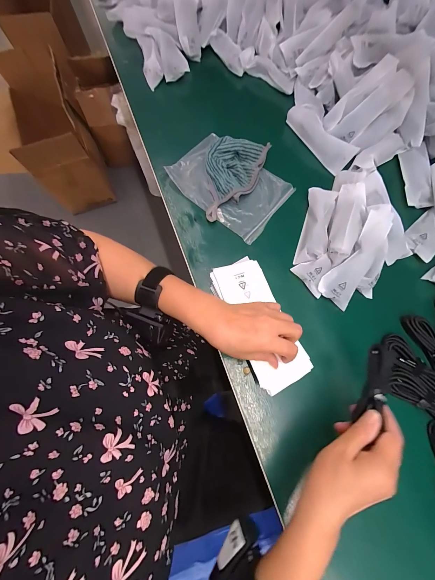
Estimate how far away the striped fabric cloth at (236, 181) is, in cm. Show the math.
Opposite edges: (241, 138), (211, 221)
Actual size ≈ 16.1 cm
Apparent size = √((241 − 211)² + (221 − 138)²) = 88 px
Focal length ≈ 250 px
Distance = focal length × actual size ÷ apparent size = 250 × 16.1 ÷ 88 = 45.7 cm
